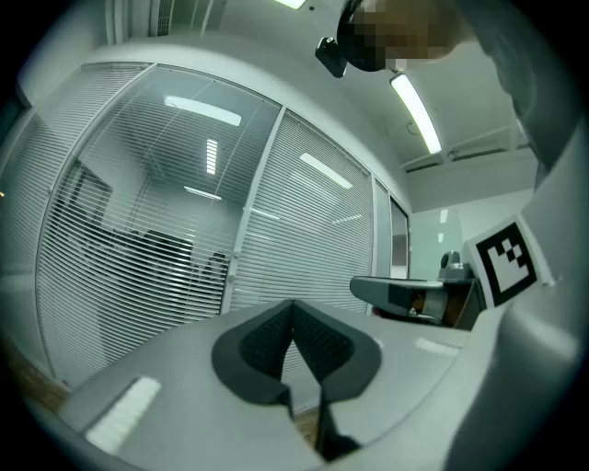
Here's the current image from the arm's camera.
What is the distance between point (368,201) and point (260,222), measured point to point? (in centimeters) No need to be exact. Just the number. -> 115
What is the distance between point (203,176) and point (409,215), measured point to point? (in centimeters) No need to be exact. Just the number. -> 297
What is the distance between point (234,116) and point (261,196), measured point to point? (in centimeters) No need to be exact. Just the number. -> 58
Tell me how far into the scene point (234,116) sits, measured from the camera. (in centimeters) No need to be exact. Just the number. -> 68
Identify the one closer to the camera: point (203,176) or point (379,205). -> point (203,176)
